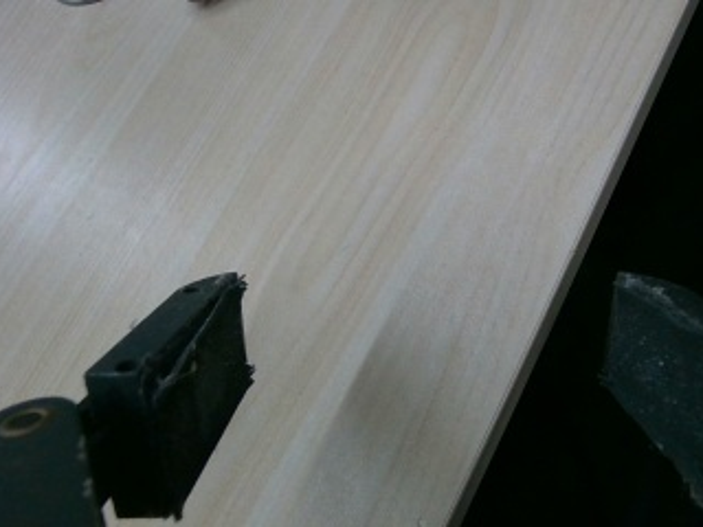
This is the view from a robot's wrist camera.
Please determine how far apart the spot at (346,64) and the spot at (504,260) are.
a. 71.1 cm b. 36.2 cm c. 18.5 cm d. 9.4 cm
d. 9.4 cm

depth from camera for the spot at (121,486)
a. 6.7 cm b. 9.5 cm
a. 6.7 cm

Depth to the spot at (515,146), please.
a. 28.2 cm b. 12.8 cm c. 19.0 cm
b. 12.8 cm

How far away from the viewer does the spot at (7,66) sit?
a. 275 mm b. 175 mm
a. 275 mm

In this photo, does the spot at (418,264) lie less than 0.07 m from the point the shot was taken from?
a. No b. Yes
a. No

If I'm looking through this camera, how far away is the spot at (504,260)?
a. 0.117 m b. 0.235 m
a. 0.117 m

